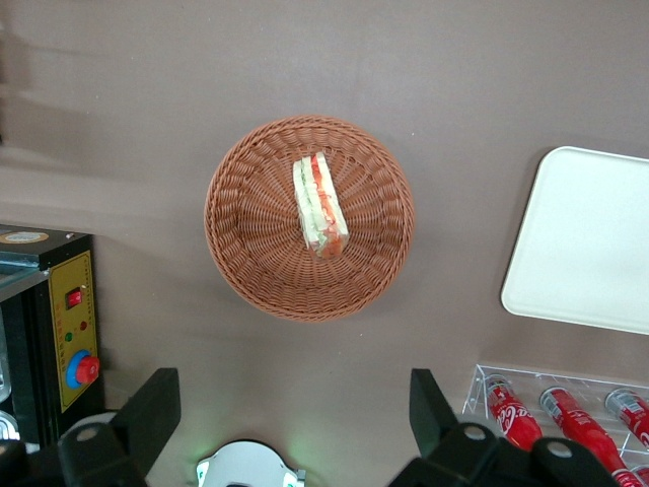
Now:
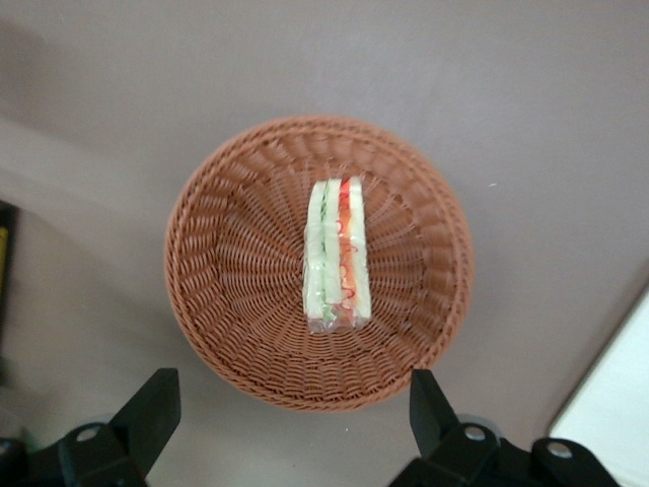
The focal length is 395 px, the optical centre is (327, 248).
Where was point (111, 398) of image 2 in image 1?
[187, 357]
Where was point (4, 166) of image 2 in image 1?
[77, 208]
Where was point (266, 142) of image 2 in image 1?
[255, 144]
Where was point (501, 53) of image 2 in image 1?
[393, 46]
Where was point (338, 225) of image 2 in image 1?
[315, 185]
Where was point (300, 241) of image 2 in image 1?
[294, 205]
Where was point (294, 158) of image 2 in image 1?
[276, 150]
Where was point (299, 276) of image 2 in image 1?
[299, 229]
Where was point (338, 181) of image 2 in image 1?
[308, 157]
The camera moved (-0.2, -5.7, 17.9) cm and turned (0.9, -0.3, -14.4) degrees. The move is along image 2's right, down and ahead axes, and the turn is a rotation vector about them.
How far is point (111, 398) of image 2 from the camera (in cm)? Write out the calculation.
Same point in image 1: (187, 357)
Lens distortion: small
With the camera's turn undone = (187, 357) rotated by (-0.9, 0.3, 14.4) degrees = (165, 325)
Disparity in y = 325 − 398 = -73 px
Pixels from centre = 325 − 248 = 77 px
Depth = (focal length × move down − pixels from centre × move ahead) / disparity = (395 × (-5.7) − 77 × 17.9) / (-73) = (-2251.5 − 1378.3) / (-73) = -3629.8 / (-73) = 49.7 cm
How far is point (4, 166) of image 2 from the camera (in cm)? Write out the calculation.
Same point in image 1: (77, 208)
Lens distortion: small
With the camera's turn undone = (77, 208) rotated by (-0.9, 0.3, 14.4) degrees = (97, 154)
Disparity in x = 97 − 4 = 93 px
Pixels from centre = 97 − 327 = -230 px
Depth = (focal length × move right − pixels from centre × move ahead) / disparity = (395 × (-0.2) − (-230) × 17.9) / 93 = (-79 − (-4117)) / 93 = 4038 / 93 = 43.4 cm
